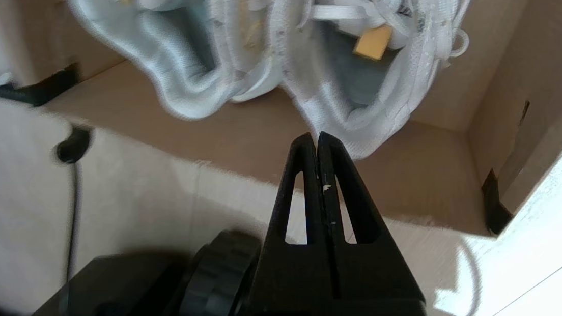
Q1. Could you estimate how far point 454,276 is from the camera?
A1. 382 millimeters.

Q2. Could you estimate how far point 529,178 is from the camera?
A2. 155 millimeters.

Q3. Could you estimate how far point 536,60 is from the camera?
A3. 176 millimeters.

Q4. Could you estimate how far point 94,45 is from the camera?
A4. 277 millimeters.

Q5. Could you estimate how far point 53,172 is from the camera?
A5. 530 millimeters.

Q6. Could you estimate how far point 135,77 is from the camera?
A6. 279 millimeters.

